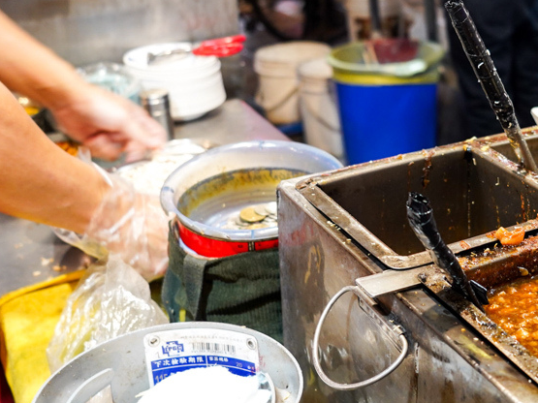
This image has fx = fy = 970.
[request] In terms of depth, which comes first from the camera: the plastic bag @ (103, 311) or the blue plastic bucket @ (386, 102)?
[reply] plastic bag
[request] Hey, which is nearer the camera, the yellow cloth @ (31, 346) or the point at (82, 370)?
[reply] point at (82, 370)
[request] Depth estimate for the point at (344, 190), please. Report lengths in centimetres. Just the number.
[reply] 100.4
